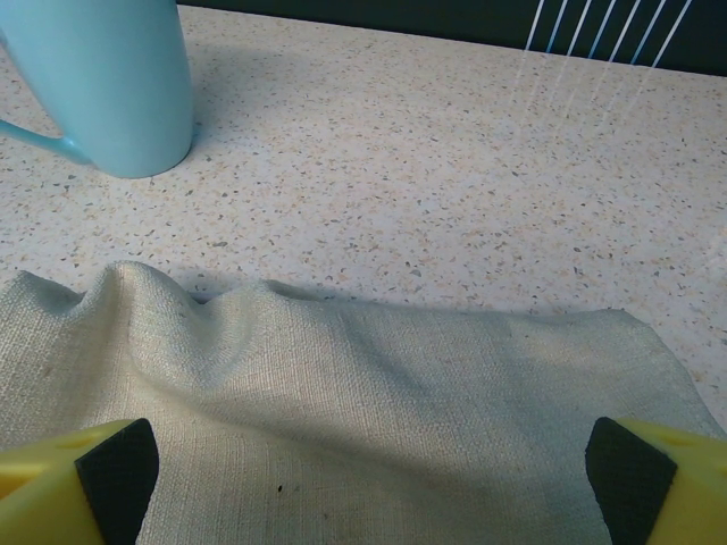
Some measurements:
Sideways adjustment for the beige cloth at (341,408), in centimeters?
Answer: left by 1.0 centimeters
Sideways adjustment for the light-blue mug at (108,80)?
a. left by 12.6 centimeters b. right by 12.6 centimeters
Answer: a. left by 12.6 centimeters
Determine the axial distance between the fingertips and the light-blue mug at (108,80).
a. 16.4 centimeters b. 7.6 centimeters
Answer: a. 16.4 centimeters
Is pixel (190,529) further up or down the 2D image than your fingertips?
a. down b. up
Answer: a. down
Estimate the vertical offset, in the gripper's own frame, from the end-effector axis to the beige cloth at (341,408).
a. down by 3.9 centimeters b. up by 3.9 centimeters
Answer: a. down by 3.9 centimeters
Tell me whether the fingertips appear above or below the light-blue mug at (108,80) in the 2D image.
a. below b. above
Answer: a. below
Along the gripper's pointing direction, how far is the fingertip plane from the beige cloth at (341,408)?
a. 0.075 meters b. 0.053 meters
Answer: b. 0.053 meters
